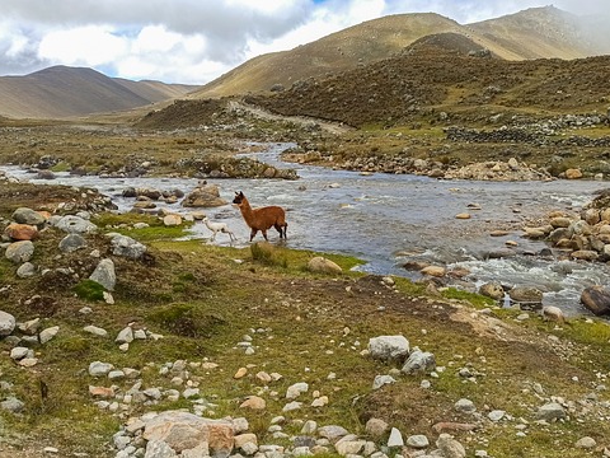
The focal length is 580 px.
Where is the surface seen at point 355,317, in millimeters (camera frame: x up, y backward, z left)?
(-1999, -13107, -1140)

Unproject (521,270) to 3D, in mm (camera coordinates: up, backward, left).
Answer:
(-1402, -19371, -7355)

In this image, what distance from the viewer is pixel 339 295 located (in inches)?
578

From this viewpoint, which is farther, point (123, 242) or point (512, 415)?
point (123, 242)

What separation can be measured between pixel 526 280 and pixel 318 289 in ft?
24.4

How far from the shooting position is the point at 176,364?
10.1 metres

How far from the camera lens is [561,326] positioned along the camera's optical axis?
43.7ft

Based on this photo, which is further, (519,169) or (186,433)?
(519,169)

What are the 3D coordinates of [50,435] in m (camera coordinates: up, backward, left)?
(-2.70, -7.76, 3.32)

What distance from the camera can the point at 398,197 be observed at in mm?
34138

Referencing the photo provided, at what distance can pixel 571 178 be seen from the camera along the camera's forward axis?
39702 mm

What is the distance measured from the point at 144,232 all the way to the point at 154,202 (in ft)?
30.9

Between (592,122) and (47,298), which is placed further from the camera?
(592,122)

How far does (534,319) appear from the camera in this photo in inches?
540

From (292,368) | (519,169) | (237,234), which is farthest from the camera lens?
(519,169)

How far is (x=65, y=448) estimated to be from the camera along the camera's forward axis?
24.5 ft

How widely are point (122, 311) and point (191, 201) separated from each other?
69.9 feet

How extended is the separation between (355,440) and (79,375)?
4665 mm

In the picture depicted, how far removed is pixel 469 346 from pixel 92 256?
849cm

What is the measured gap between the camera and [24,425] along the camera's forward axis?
7.92 metres

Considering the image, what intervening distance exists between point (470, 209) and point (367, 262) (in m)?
11.7

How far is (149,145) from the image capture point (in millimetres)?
69327

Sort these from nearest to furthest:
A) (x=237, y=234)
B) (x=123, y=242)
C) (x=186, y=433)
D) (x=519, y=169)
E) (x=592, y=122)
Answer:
1. (x=186, y=433)
2. (x=123, y=242)
3. (x=237, y=234)
4. (x=519, y=169)
5. (x=592, y=122)
